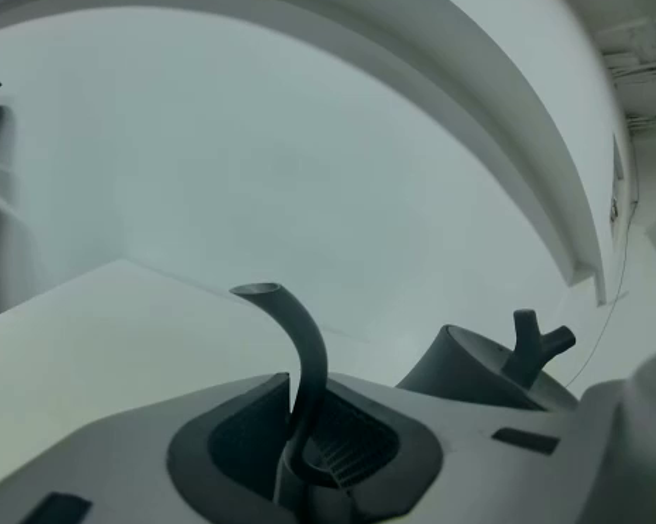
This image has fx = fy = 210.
what is the distance from camera to point x=469, y=266 minus the distance to point x=409, y=96
In centimetres, please.
~15.8 centimetres.
distance camera point x=315, y=147
In centimetres, please.
~39.1 centimetres.
Estimate the distance that separates point x=450, y=175 and point x=469, y=266. In centimetres, please.
~25.9 centimetres.
How far away from the viewer does point x=133, y=171 sit, in centimetres?
~30.5 centimetres.
camera to point x=460, y=230 distance pls
In centimetres, please.
~52.9 centimetres.
